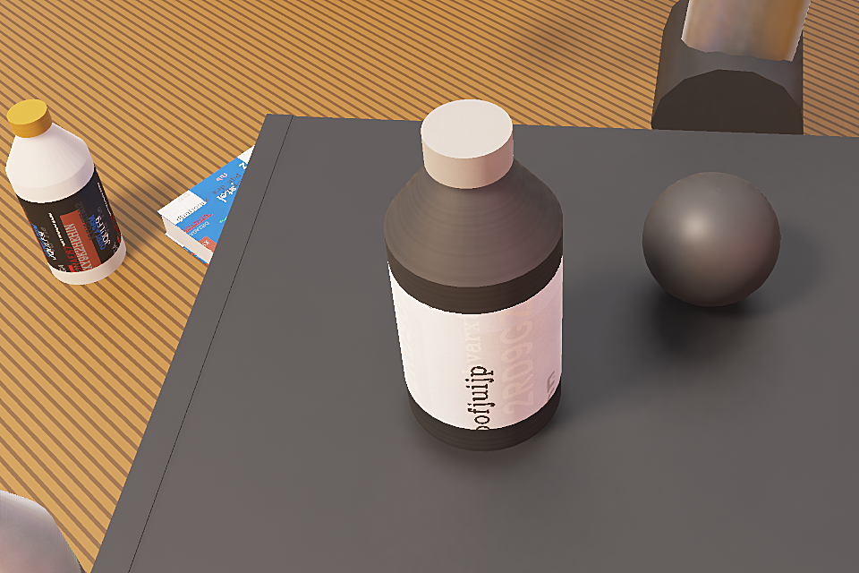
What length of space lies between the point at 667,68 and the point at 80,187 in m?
0.458

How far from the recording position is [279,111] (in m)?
1.091

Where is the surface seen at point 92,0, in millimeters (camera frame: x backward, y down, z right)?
(-1247, -311, -366)

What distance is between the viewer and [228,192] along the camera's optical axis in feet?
3.204

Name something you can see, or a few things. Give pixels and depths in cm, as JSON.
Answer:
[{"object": "bottle", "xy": [62, 197], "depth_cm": 88.6}]

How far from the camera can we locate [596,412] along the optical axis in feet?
1.522

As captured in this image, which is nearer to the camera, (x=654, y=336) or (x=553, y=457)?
(x=553, y=457)

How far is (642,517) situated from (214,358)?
0.194 m

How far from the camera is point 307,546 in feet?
1.418

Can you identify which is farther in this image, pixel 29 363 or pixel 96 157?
pixel 96 157

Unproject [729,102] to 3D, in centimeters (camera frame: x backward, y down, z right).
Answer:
(-82.3, -13.2, 21.5)

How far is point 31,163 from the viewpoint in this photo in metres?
0.869

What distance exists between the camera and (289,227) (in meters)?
0.551

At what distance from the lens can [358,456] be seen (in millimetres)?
458

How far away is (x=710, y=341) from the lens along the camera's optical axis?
19.06 inches

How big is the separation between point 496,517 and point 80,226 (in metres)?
0.580

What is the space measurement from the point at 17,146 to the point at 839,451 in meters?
0.659

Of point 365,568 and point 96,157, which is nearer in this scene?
point 365,568
